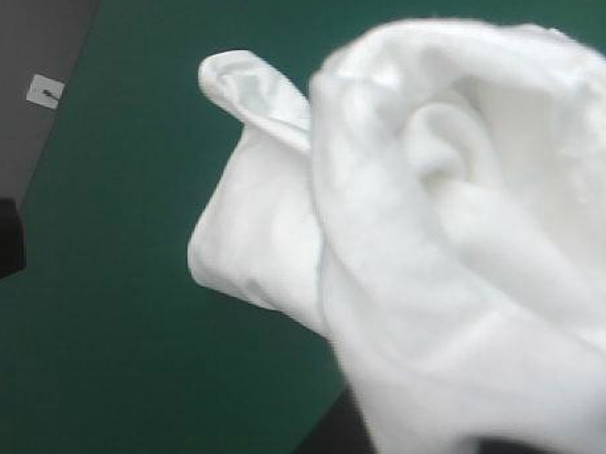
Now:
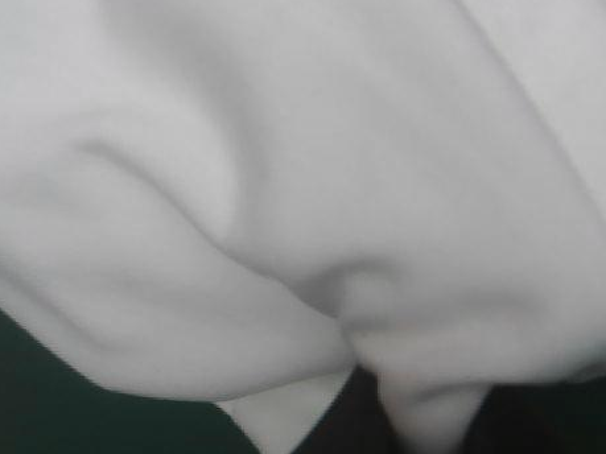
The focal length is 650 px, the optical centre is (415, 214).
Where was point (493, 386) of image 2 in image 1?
on the gripper
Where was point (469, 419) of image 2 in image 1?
on the gripper
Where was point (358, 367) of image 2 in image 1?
on the gripper
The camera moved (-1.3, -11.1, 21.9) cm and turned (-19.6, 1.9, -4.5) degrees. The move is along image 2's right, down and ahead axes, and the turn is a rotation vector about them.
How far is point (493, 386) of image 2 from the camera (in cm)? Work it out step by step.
Same point in image 1: it moves with the camera, so can't triangulate
Depth ≈ 9.7 cm
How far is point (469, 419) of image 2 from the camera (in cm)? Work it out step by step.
Same point in image 1: it moves with the camera, so can't triangulate
Depth ≈ 9.1 cm
